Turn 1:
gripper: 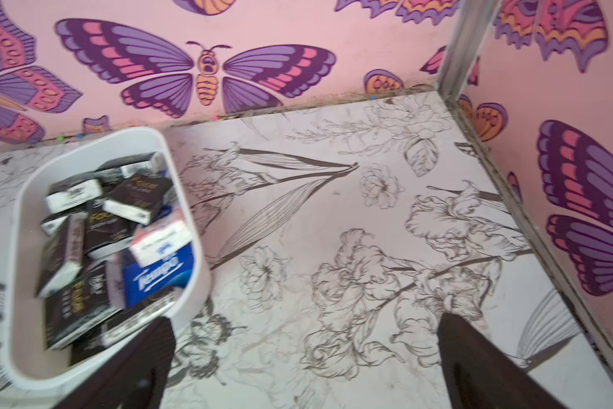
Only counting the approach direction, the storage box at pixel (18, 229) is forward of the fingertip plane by 17 cm.
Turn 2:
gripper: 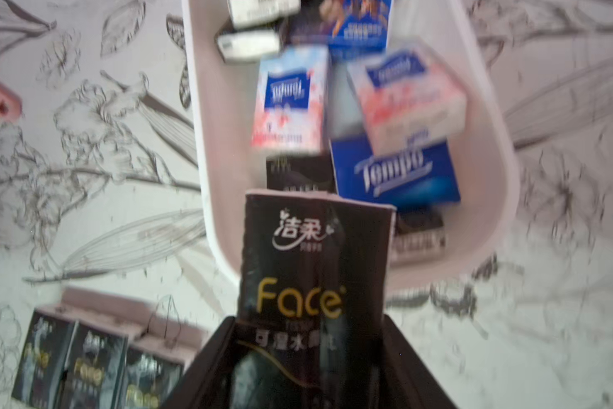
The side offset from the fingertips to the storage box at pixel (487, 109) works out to 9 cm to the right.
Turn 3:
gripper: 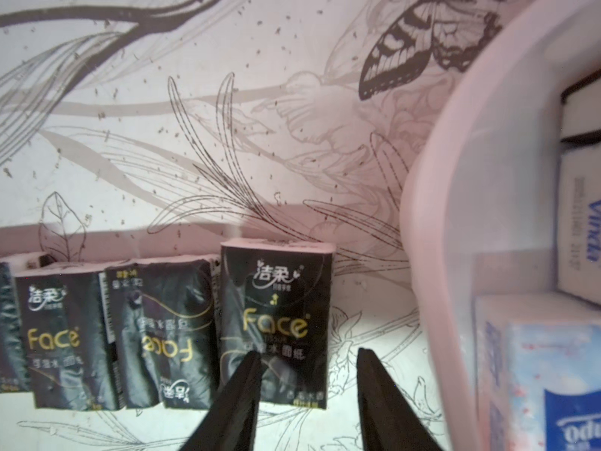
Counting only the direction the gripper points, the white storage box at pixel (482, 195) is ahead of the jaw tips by 4 cm.
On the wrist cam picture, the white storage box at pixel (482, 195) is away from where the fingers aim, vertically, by 5 cm up.
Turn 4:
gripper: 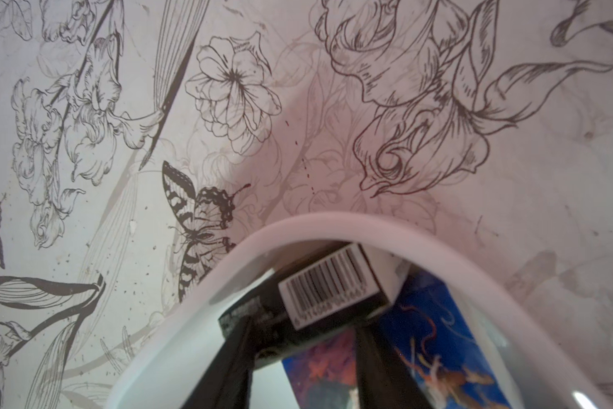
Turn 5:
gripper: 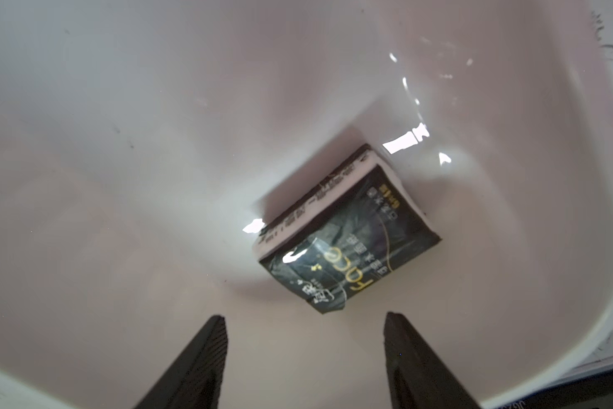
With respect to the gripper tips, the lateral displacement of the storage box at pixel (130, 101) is 7 cm to the left.
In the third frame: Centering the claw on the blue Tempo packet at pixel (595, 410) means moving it 9 cm to the right and 0 cm down.
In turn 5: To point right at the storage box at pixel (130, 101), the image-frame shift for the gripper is up.
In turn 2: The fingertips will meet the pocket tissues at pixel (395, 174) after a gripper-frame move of 6 cm to the right, 1 cm up and 10 cm forward.
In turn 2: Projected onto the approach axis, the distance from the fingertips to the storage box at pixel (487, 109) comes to 8 cm.
